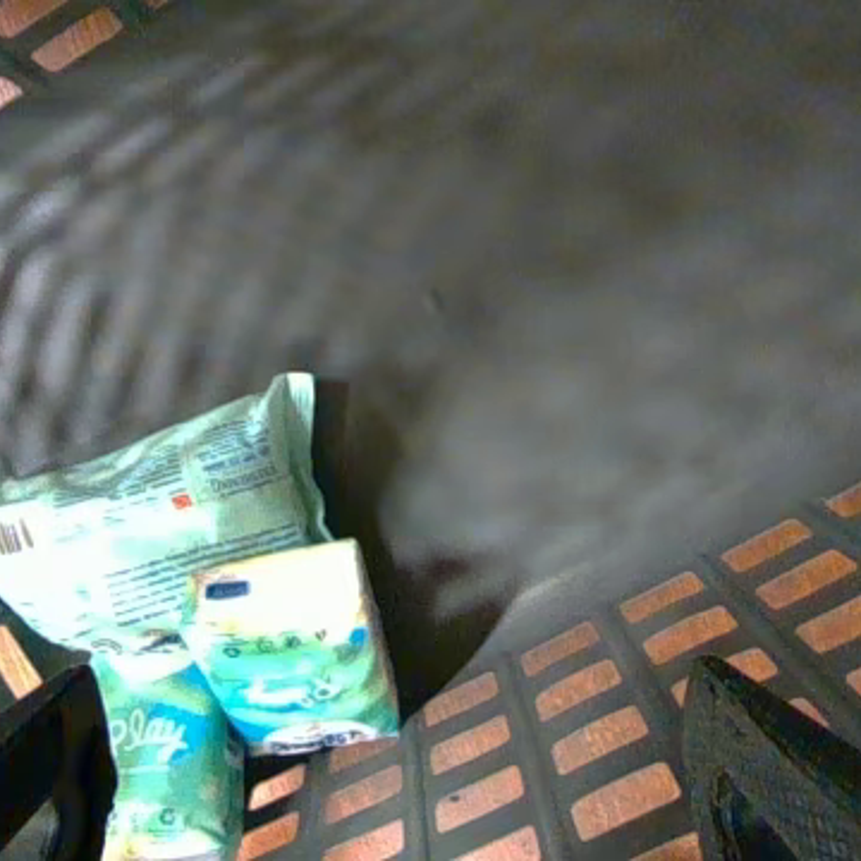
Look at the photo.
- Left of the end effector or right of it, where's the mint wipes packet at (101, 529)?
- left
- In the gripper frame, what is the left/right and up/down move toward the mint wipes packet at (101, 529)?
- 9.0 cm left; 5.8 cm down
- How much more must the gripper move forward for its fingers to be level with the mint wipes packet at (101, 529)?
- 12.7 cm
